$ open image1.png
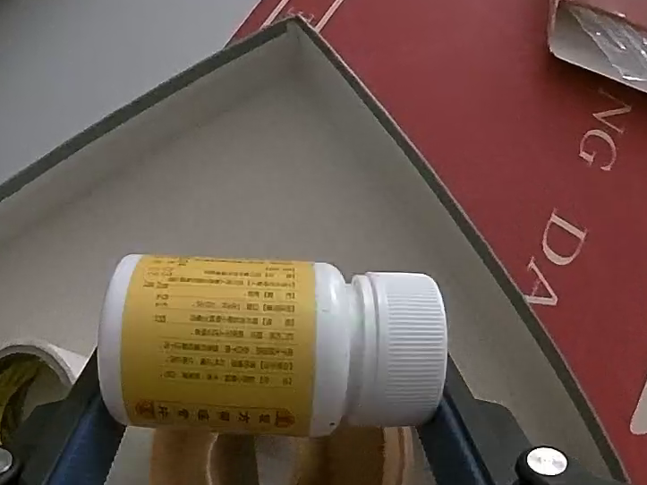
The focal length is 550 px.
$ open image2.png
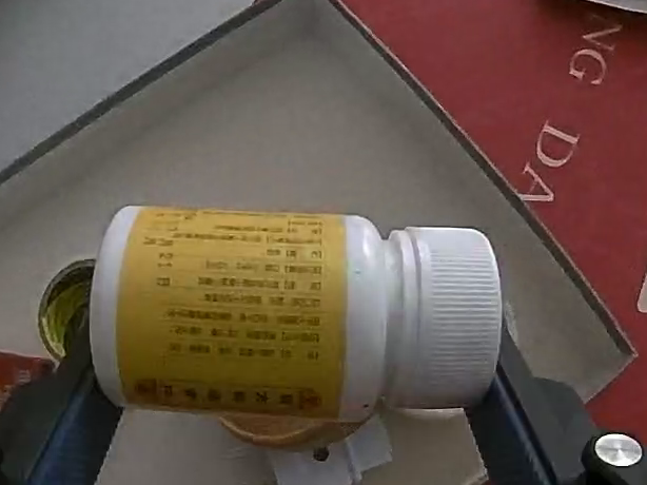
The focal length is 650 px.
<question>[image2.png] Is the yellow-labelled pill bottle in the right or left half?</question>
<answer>Left.</answer>
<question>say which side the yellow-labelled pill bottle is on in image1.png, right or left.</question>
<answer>Left.</answer>
